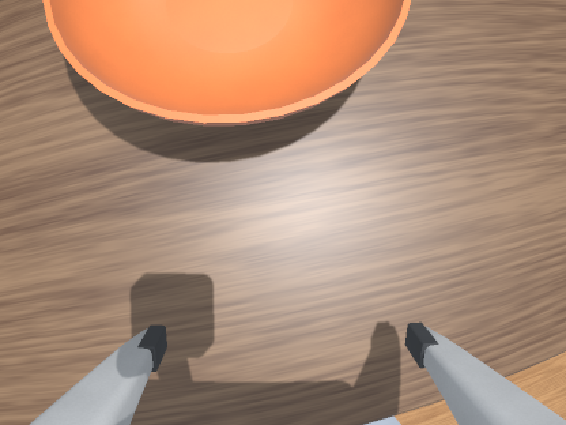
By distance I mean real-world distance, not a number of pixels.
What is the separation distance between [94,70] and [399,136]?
14.4cm

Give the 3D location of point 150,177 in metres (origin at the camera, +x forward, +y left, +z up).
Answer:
(0.197, 0.062, 0.016)

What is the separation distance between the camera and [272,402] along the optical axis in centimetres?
19.3

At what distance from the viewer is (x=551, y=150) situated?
0.217 meters

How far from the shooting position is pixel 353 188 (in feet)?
0.671

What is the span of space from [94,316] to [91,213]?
1.95 inches

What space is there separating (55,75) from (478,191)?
22.6cm

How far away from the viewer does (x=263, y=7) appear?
0.673 feet

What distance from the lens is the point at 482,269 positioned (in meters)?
0.207

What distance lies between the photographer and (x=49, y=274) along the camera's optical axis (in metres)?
0.189

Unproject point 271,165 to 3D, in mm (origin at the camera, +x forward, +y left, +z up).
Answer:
(202, 5, 22)

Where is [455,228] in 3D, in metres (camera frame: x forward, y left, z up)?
(0.207, -0.086, -0.007)

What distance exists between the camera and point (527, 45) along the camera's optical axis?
0.727ft

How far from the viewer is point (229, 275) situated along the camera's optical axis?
0.197 m

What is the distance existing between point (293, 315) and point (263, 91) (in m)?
0.102

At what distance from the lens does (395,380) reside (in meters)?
0.198

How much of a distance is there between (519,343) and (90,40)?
0.861ft
